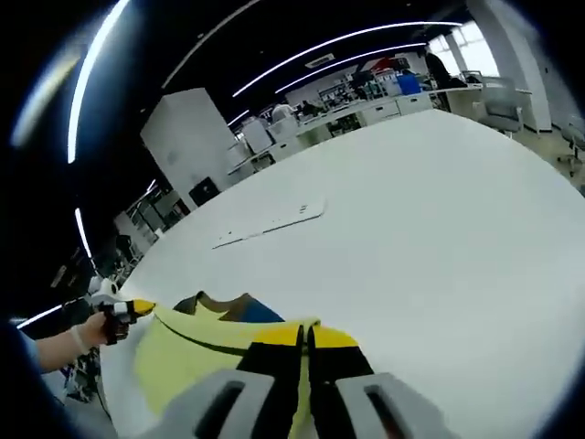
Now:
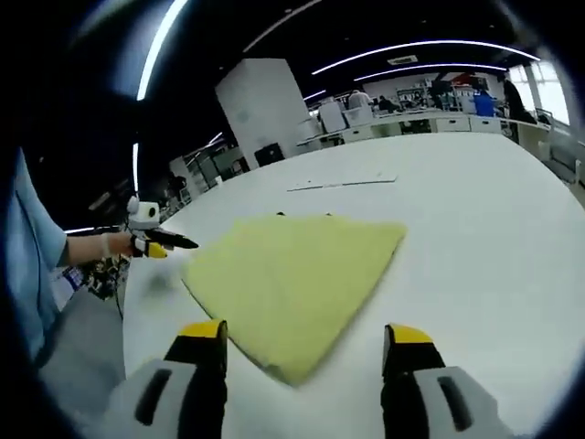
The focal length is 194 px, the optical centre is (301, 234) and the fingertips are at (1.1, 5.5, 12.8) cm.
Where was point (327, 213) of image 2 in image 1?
[245, 292]
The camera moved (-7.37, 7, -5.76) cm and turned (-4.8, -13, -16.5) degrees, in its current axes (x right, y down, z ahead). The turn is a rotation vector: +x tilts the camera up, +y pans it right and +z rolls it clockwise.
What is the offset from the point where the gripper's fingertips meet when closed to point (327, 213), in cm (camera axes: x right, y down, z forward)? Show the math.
Same point in image 1: (245, 292)
Lens distortion: too large to triangulate
Depth by eye ≈ 30.1 cm
Right of the camera = (x - centre x) · depth / focal length = (327 - 301) · 30.1 / 194 = 4.0 cm
Down from the camera = (y - centre y) · depth / focal length = (213 - 234) · 30.1 / 194 = -3.3 cm
Offset = (right, down, depth) - fingertips = (4.0, -3.3, 30.1) - (1.1, 5.5, 12.8) = (2.9, -8.8, 17.3) cm
Is that point where the fingertips would close? no
